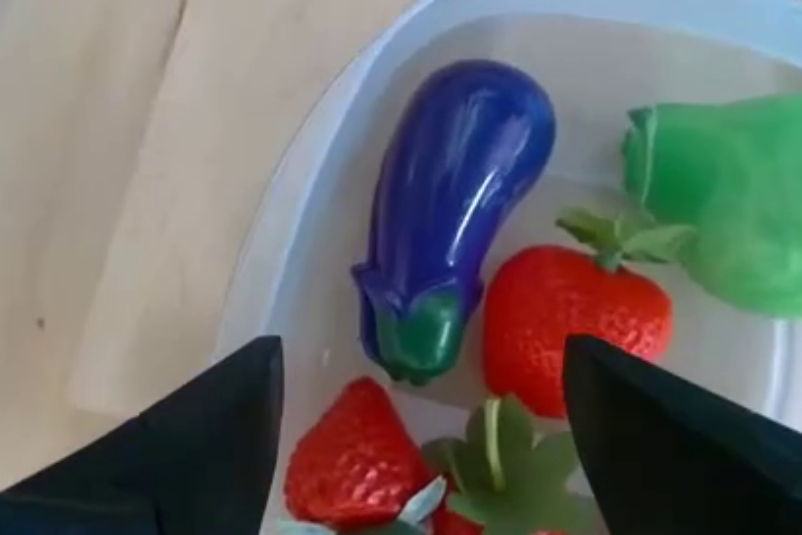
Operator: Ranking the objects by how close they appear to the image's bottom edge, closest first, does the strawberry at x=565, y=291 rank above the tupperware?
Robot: Yes.
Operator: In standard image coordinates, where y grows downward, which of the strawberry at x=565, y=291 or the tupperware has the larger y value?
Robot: The strawberry.
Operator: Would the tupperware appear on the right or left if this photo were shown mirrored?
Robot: Left.
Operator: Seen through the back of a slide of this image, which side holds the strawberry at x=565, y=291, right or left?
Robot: Left.
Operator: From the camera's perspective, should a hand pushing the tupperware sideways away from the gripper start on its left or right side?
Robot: Left.
